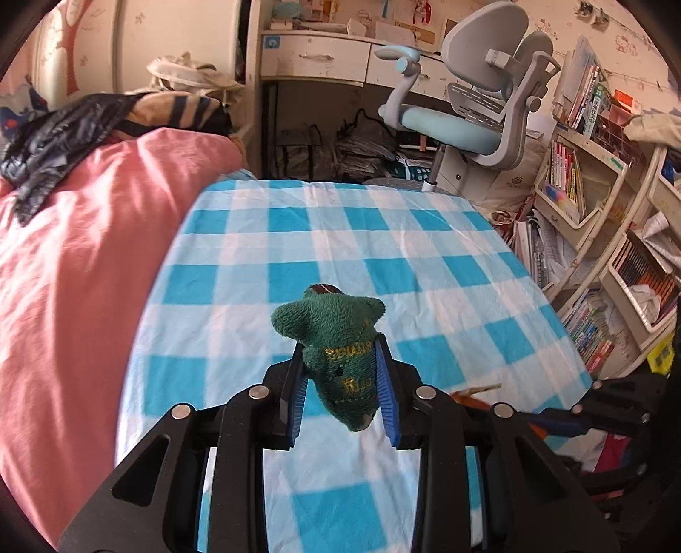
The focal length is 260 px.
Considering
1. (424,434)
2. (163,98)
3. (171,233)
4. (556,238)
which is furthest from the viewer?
(556,238)

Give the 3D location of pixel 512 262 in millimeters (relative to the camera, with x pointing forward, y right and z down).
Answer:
(340, 267, -22)

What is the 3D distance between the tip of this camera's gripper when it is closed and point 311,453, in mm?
91

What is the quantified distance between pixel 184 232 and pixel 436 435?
34.1 centimetres

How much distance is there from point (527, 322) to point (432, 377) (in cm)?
16.4

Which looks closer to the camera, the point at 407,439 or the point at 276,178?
the point at 407,439

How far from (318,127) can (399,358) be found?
59.13 inches

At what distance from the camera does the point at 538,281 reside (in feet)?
2.42

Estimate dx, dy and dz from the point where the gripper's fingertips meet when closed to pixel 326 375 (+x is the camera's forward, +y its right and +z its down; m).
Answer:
(-0.032, -0.005, 0.005)

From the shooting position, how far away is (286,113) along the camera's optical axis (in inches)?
51.32

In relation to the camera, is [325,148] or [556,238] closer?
[556,238]

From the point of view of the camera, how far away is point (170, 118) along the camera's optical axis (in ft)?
1.40

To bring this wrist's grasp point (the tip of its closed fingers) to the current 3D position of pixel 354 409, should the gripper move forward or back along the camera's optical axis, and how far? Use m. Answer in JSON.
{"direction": "back", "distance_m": 0.032}

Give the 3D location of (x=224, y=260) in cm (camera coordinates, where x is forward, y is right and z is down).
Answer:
(27.1, -12.6, -1.7)

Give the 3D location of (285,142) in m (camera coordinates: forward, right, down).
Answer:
(1.234, -0.280, -0.705)

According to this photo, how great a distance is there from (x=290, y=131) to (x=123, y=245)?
1363 millimetres

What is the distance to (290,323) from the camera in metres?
0.11

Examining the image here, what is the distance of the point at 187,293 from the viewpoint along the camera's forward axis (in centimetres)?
23.1

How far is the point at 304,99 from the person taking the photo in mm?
1255

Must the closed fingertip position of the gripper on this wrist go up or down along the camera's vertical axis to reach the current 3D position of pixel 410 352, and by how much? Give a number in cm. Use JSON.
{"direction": "down", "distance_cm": 3.3}

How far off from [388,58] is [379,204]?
0.51m

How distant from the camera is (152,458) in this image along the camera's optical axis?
4.6 cm

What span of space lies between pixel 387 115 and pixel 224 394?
0.75 metres

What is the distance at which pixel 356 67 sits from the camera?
0.78 meters

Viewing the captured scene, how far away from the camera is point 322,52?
717 mm

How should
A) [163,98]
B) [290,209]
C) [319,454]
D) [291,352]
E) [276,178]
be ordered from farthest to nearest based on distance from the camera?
[276,178] → [163,98] → [290,209] → [291,352] → [319,454]

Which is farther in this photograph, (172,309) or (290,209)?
(290,209)
